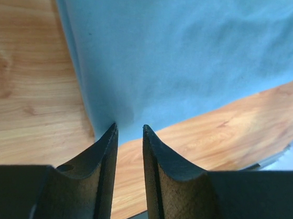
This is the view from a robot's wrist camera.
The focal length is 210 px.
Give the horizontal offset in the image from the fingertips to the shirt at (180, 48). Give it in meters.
right: 0.036 meters
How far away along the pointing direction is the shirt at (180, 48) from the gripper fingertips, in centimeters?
4.4 centimeters
